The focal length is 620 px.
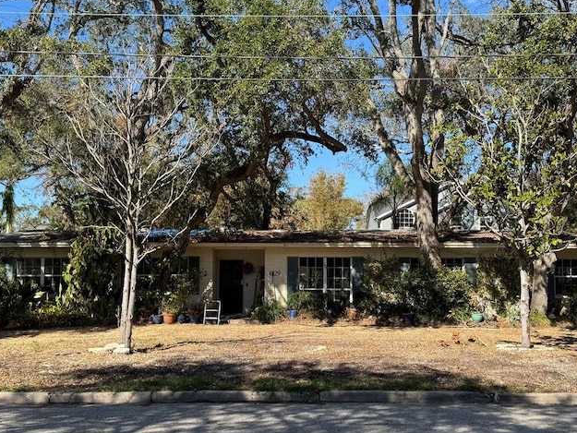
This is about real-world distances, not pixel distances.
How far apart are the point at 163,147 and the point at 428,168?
9.90m

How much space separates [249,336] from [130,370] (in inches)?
262

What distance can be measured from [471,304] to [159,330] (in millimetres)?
10772

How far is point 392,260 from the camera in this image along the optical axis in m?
23.4

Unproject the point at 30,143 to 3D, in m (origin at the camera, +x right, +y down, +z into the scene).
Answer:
(-8.89, -2.49, 21.90)

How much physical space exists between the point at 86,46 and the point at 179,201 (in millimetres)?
6302

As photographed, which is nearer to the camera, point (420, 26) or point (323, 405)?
point (323, 405)

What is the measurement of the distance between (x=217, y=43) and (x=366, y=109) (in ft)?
17.7

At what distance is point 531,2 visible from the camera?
60.4 feet

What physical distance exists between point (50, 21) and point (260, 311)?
11792 mm

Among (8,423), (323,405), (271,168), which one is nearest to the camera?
(8,423)

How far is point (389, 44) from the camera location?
70.3 feet

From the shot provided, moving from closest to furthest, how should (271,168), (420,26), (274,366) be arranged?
(274,366), (420,26), (271,168)

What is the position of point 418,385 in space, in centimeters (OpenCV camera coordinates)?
(202, 262, 952)

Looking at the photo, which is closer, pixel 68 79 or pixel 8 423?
pixel 8 423

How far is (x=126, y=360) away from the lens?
489 inches

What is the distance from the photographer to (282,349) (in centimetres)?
1419

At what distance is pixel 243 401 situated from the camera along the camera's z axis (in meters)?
9.12

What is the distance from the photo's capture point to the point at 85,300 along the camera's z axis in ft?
70.1

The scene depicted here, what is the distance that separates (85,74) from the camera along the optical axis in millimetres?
17374

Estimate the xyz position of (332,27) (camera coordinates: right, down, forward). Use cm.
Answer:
(131, -554, 1861)

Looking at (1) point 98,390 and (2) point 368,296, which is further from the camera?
(2) point 368,296

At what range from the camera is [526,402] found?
898cm
